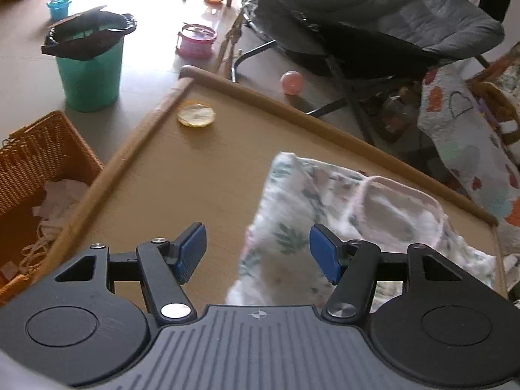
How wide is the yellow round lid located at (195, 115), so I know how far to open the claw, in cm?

approximately 3.5 centimetres

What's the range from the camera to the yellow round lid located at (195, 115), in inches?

approximately 9.6 inches

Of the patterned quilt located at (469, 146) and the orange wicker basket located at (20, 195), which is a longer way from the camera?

the patterned quilt

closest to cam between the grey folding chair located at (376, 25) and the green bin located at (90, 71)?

the green bin

